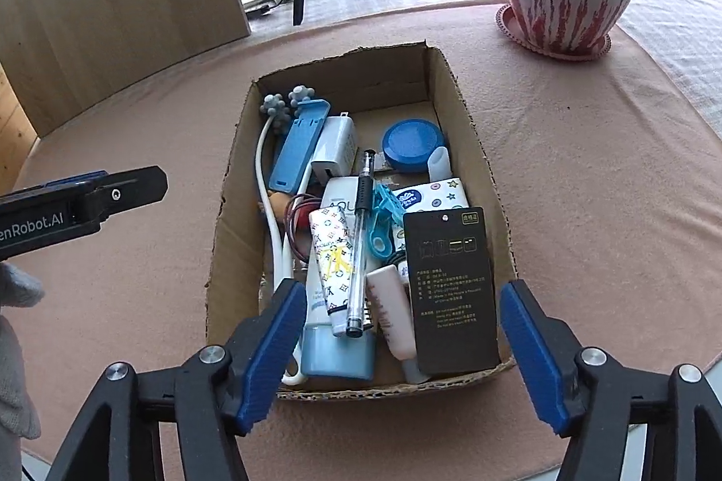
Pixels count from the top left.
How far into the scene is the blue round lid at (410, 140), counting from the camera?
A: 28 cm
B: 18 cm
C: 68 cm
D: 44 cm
A
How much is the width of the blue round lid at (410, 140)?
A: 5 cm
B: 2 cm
A
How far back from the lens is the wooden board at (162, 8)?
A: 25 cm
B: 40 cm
B
